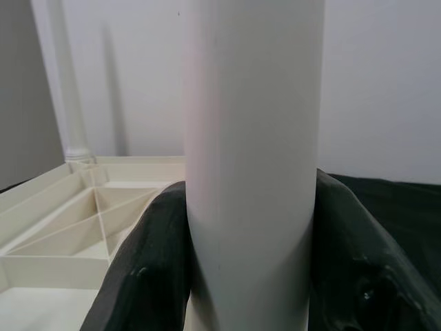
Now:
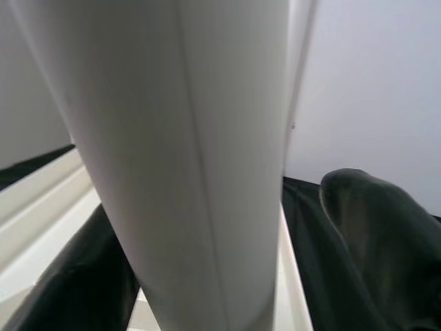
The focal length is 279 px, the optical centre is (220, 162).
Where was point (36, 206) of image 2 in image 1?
[13, 205]
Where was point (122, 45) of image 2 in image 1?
out of view
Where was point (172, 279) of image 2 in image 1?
out of view
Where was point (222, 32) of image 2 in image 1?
out of view
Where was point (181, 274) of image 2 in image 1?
out of view
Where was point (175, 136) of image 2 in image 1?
out of view
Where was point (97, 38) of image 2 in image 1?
out of view
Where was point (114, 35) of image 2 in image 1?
out of view
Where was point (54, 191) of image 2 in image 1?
[32, 194]
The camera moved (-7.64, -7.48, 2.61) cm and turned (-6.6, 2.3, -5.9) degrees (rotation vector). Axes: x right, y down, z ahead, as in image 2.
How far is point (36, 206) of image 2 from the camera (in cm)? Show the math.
Same point in image 1: (13, 205)
Lens distortion: small
Corrected for the turn = (13, 205) rotated by (6.6, -2.3, 5.9) degrees = (-5, 151)
Disparity in y = 151 − 206 = -55 px
Pixels from centre = 151 − 162 = -11 px
Depth = (focal length × move down − pixels from centre × move ahead) ÷ disparity = (279 × (-7.48) − (-11) × 2.61) ÷ (-55) = (-2086.92 − (-28.71)) ÷ (-55) = -2058.21 ÷ (-55) = 37.4 cm
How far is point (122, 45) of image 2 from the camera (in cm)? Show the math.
Same point in image 1: out of view, so can't triangulate
Depth ≈ 4.2 cm
